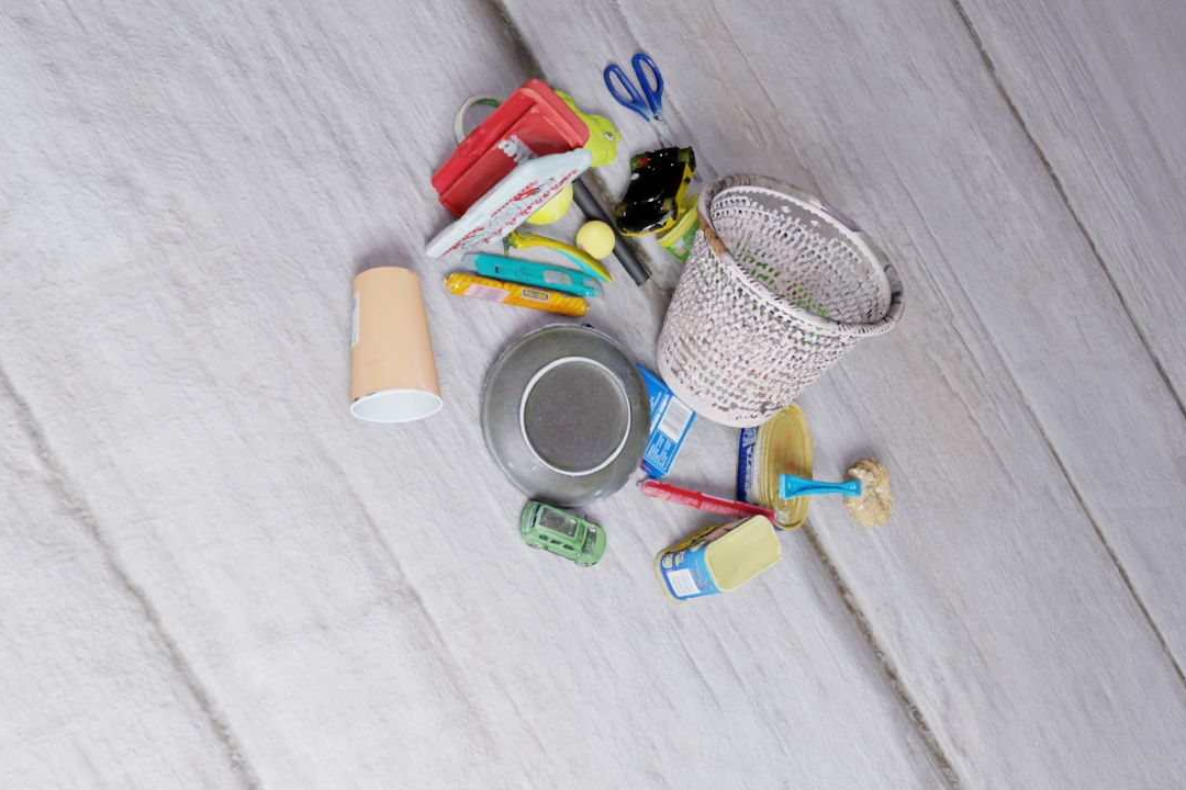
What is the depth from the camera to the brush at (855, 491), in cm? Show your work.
Edges: (779, 498), (890, 482)
Physical size across the view ≈ 12.3 cm
Size in the image = sqrt((890 - 779)^2 + (498 - 482)^2) = 112 px
Focal length ≈ 1010 px
Depth = focal length * physical size / size in the image = 1010 * 12.3 / 112 = 110.9 cm
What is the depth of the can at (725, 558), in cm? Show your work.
Edges: (662, 588), (776, 530)
Physical size across the view ≈ 12.8 cm
Size in the image = sqrt((776 - 662)^2 + (588 - 530)^2) = 128 px
Depth = focal length * physical size / size in the image = 1010 * 12.8 / 128 = 101.0 cm
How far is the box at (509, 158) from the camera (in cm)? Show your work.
Edges: (424, 253), (574, 113)
Physical size across the view ≈ 18.3 cm
Size in the image = sqrt((574 - 424)^2 + (253 - 113)^2) = 205 px
Depth = focal length * physical size / size in the image = 1010 * 18.3 / 205 = 90.2 cm
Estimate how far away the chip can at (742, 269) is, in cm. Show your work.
Edges: (659, 332), (849, 332)
Physical size across the view ≈ 21.5 cm
Size in the image = 849 - 659 = 190 px
Depth = focal length * physical size / size in the image = 1010 * 21.5 / 190 = 114.3 cm
